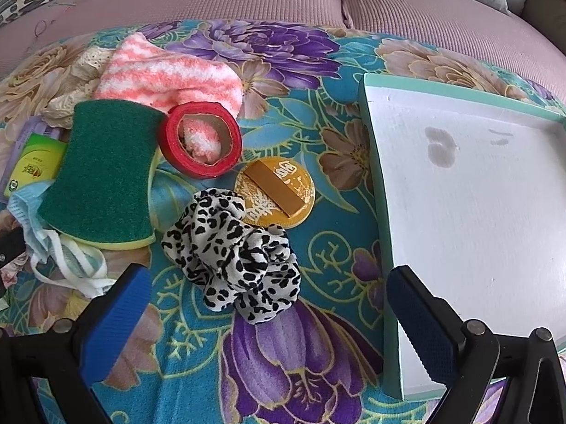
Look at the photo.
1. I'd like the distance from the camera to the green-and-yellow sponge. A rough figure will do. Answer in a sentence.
The distance from the camera to the green-and-yellow sponge is 15 centimeters.
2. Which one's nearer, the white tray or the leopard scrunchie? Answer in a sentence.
Between the white tray and the leopard scrunchie, the one that comes first in depth is the leopard scrunchie.
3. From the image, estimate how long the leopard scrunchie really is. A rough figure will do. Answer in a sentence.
The longest measurement of the leopard scrunchie is around 8 centimeters.
